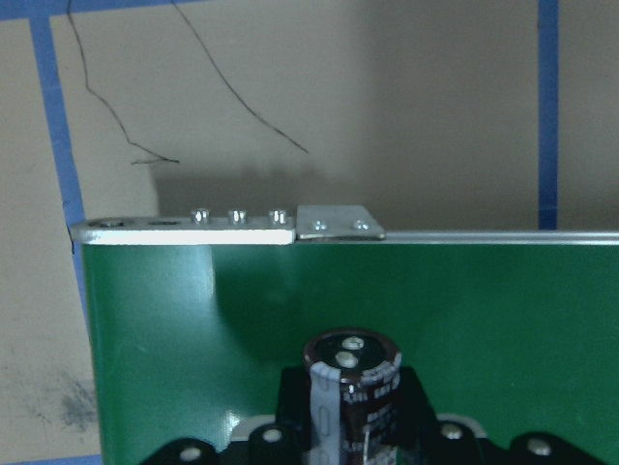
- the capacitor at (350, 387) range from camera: 126 millimetres
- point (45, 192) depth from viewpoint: 228 millimetres
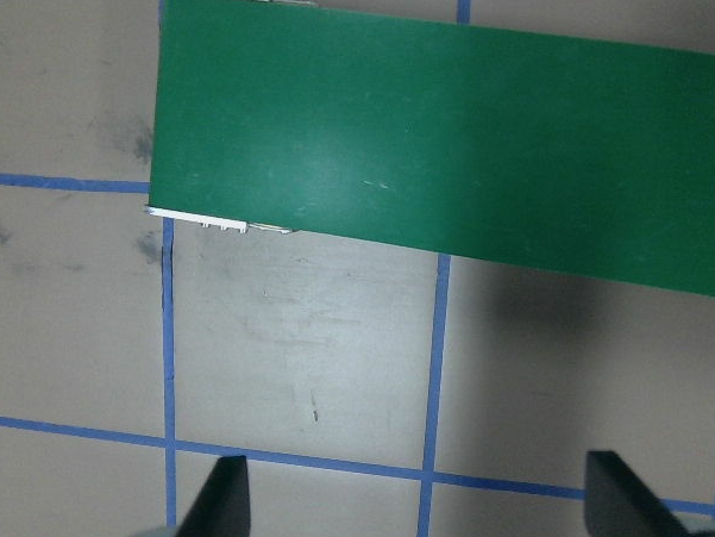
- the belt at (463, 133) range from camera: 367 millimetres
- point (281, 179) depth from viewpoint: 390 millimetres
